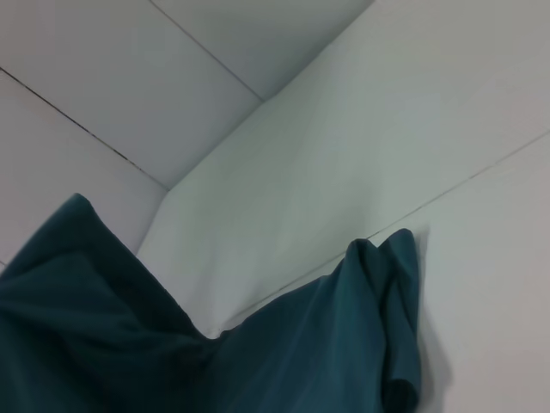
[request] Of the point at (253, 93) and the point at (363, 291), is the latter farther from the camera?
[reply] No.
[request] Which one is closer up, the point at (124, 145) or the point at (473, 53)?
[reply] The point at (473, 53).
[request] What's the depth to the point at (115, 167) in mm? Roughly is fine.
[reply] Around 1236 mm.
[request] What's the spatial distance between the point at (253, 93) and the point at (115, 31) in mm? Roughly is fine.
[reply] Around 288 mm.
